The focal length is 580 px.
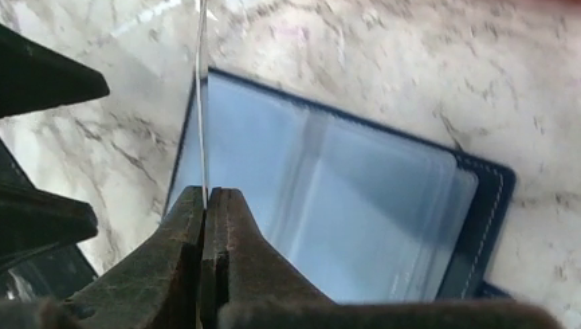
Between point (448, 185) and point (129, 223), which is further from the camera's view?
point (129, 223)

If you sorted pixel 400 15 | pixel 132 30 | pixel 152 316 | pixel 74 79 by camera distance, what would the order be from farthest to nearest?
pixel 132 30
pixel 74 79
pixel 400 15
pixel 152 316

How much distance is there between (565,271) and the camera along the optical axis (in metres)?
0.20

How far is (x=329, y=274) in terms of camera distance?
0.784 feet

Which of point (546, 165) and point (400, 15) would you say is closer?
point (546, 165)

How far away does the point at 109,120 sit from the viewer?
0.34m

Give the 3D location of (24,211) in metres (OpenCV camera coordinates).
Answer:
(-0.089, 0.016, 0.188)

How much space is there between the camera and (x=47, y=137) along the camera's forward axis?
385 millimetres

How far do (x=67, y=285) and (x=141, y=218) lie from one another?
0.09m

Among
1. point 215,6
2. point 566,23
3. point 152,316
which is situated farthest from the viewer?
point 215,6

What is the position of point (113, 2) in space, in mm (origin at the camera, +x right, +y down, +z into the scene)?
(-107, -98, 338)

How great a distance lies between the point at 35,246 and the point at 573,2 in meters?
0.20

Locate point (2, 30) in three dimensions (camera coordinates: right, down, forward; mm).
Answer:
(-123, -57, 235)

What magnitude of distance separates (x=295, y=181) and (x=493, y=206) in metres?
0.08

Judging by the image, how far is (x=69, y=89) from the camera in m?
0.26

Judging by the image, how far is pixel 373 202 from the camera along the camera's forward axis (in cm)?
22.7

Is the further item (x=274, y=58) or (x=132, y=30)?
(x=132, y=30)

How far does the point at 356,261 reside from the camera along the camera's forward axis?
0.23 metres

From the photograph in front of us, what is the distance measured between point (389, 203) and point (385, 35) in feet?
0.22

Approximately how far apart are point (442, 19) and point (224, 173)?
0.393 ft

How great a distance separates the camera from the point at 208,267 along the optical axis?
3.64 inches

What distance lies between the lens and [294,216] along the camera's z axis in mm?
250
